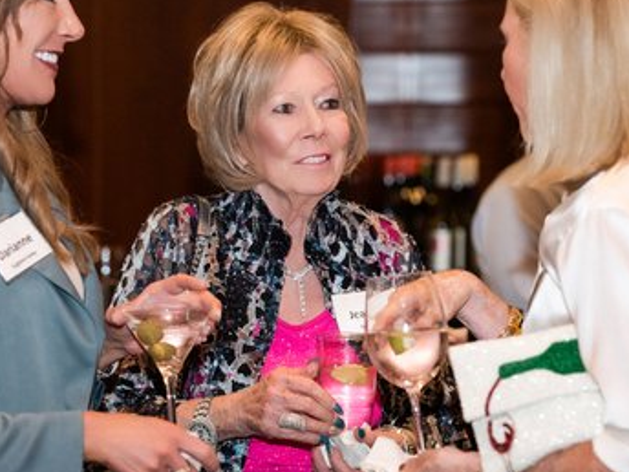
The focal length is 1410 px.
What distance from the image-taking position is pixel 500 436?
179 centimetres

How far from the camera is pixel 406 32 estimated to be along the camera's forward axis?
5.40 m

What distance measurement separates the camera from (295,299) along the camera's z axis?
256 centimetres

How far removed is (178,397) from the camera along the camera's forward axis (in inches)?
98.2

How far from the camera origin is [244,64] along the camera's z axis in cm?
258

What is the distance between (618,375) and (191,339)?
0.72m

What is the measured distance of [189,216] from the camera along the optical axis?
2563 mm

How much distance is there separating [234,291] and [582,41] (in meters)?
0.93

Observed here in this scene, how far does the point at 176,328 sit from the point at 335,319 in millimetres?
408

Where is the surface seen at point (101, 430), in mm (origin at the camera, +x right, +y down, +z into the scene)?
(-284, 260, 1878)

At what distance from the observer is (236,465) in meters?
2.48

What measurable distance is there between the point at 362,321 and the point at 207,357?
325 millimetres

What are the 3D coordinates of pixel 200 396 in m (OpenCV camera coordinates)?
(-0.20, 0.28, 2.46)

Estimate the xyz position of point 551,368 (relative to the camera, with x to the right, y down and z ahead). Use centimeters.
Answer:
(30, 17, 177)

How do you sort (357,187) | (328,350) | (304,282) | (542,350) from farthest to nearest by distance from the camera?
(357,187) > (304,282) > (328,350) > (542,350)

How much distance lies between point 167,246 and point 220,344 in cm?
20

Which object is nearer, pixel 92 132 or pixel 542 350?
pixel 542 350

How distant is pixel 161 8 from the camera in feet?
17.1

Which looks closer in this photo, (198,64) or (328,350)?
(328,350)

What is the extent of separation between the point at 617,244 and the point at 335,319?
838 millimetres

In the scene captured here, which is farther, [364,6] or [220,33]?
[364,6]

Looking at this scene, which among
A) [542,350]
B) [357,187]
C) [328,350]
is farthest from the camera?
[357,187]

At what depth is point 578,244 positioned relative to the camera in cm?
174
